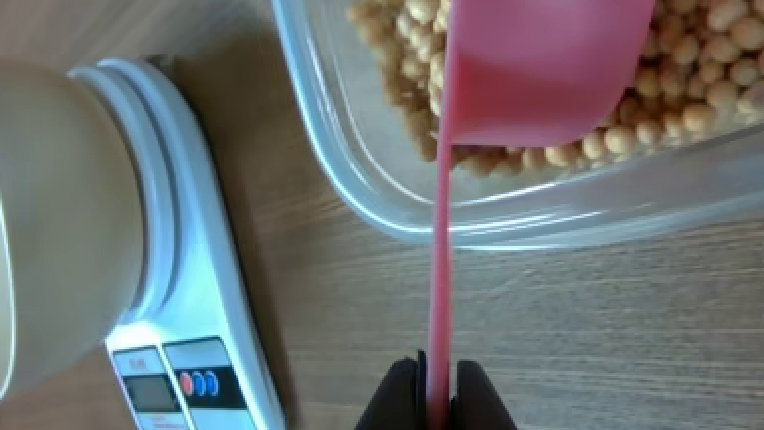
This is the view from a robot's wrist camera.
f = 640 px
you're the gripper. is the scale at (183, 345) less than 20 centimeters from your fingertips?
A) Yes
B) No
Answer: B) No
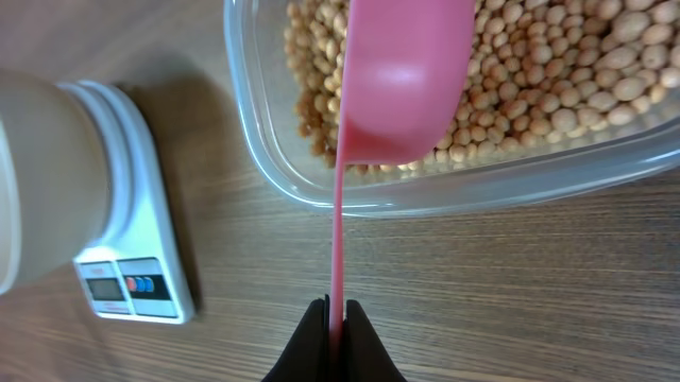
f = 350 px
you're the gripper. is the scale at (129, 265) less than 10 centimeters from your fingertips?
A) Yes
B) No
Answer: B) No
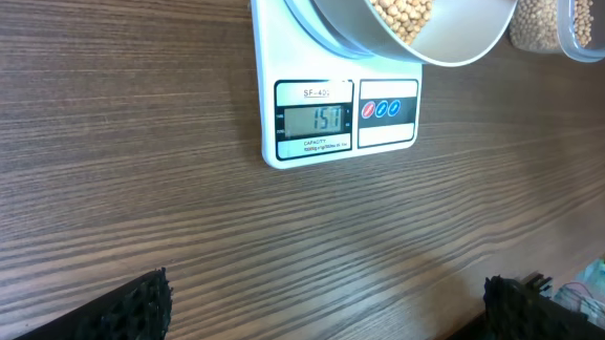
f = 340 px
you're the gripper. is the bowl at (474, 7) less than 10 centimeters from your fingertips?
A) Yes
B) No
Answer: B) No
